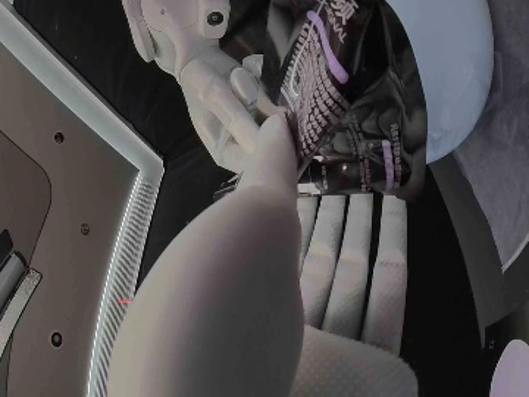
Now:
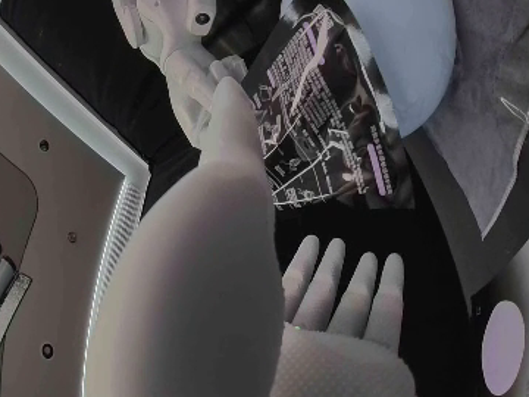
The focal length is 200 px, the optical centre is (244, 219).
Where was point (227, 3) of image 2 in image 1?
[243, 0]
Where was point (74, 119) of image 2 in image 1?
[89, 113]
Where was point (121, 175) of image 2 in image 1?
[135, 169]
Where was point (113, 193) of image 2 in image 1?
[127, 187]
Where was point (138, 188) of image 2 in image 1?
[152, 183]
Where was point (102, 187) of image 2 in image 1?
[115, 180]
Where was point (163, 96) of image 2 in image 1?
[179, 97]
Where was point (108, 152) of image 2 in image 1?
[122, 146]
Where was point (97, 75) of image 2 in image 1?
[113, 69]
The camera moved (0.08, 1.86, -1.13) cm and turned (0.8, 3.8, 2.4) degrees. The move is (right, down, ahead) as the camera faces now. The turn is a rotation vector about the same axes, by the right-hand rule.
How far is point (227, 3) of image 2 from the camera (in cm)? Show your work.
In image 1: (243, 0)
Lens distortion: too large to triangulate
Depth ≈ 79.5 cm
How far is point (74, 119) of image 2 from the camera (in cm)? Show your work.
In image 1: (89, 113)
Lens distortion: too large to triangulate
Depth ≈ 104.6 cm
